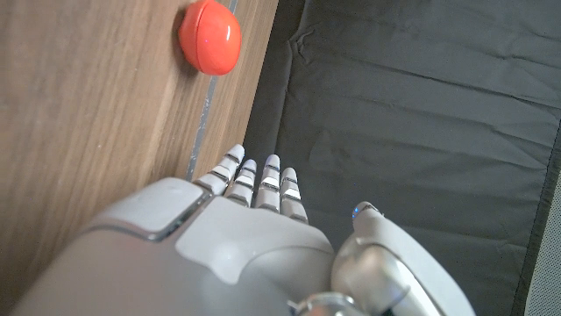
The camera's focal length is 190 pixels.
Q1. Who is nearer to the camera, the spot at pixel 103,26 or the spot at pixel 131,252? Tell me briefly.
A1. The spot at pixel 131,252, it seems.

Q2. Is it the case that the spot at pixel 175,298 is closer to the camera than the spot at pixel 364,195? True or false?
A2. true

Q3. What's the z-distance of the spot at pixel 71,28 from the camera? Answer in a sentence.
A3. The depth is 9.1 centimetres.

